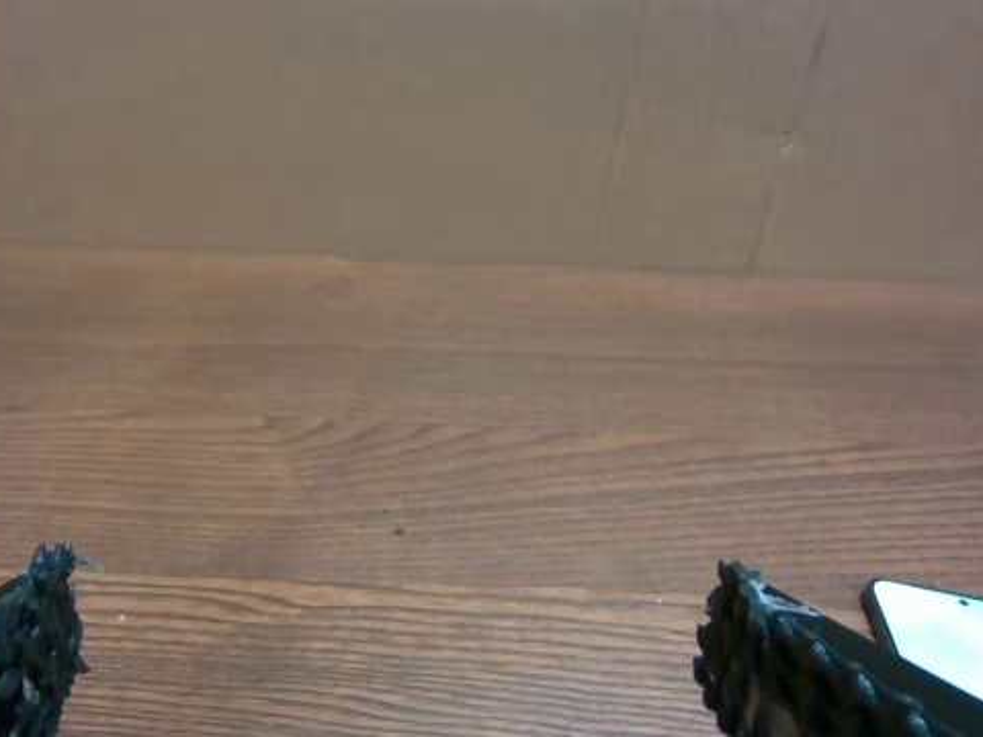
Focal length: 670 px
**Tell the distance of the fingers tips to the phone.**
12.3 in

